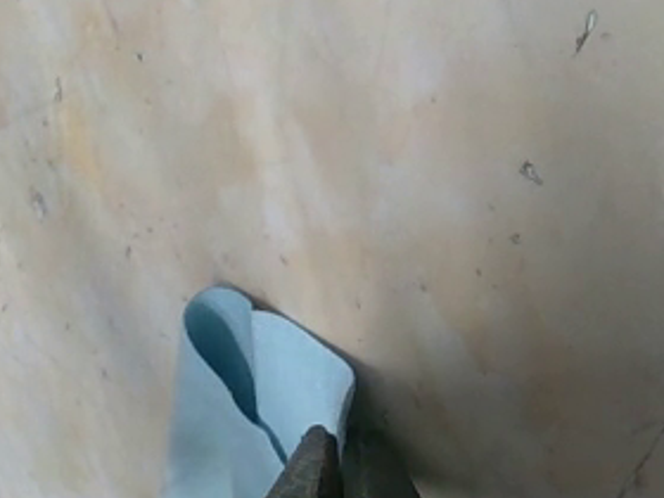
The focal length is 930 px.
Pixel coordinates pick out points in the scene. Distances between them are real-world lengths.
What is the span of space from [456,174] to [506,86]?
0.015 metres

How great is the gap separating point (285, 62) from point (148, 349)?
97 millimetres

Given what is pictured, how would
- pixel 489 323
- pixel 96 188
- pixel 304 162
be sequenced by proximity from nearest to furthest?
pixel 489 323, pixel 304 162, pixel 96 188

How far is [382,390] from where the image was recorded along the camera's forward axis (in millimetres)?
142

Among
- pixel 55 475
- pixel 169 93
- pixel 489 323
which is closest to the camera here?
pixel 489 323

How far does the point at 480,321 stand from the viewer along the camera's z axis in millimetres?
120

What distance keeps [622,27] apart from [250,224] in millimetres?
82

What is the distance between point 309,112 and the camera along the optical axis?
0.135 metres

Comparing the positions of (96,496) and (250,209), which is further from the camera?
(96,496)

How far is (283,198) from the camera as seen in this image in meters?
0.148

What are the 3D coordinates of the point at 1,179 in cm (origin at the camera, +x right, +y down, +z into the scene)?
(-8.8, -1.8, 25.5)

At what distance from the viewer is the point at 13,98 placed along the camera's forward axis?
229 mm

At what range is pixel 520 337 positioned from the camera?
11.5cm

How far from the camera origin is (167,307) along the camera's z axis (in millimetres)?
196

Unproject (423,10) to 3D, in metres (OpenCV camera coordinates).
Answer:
(0.011, -0.028, 0.112)

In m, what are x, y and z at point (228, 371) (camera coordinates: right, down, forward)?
(-0.020, 0.024, 0.179)

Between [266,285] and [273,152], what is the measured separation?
26 millimetres

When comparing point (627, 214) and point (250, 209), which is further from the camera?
point (250, 209)

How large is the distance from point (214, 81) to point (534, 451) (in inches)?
3.08

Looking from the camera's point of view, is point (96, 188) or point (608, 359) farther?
point (96, 188)

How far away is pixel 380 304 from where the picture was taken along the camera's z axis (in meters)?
0.136

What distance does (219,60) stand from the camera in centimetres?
15.0

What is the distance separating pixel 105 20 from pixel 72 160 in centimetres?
4.4
